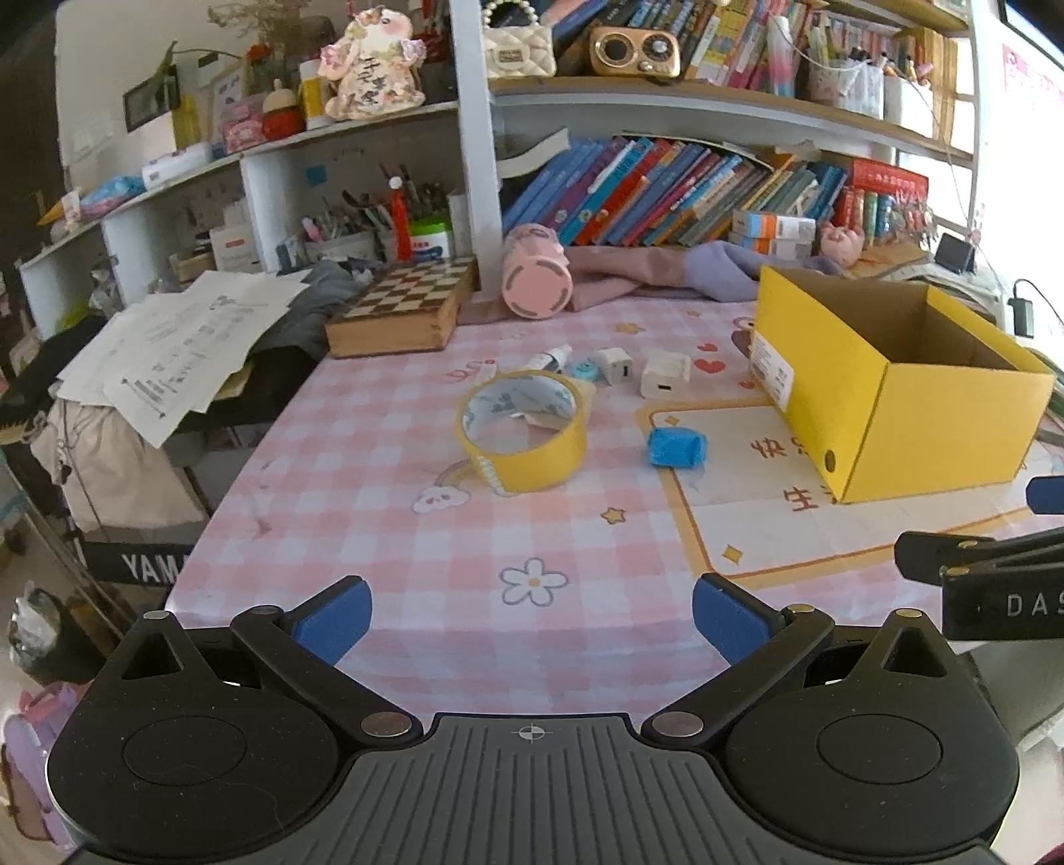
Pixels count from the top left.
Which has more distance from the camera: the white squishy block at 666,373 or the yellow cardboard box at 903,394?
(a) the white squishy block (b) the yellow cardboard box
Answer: a
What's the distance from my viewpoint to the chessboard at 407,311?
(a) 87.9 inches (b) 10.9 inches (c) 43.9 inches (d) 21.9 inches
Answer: d
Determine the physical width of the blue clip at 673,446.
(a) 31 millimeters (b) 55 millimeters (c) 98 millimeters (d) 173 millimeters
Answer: a
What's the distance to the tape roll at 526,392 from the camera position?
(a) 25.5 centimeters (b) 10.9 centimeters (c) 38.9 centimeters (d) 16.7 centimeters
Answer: c
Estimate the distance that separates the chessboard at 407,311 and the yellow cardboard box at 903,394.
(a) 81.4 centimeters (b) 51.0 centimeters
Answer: b
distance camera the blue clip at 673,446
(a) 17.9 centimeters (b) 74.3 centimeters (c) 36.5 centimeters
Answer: c
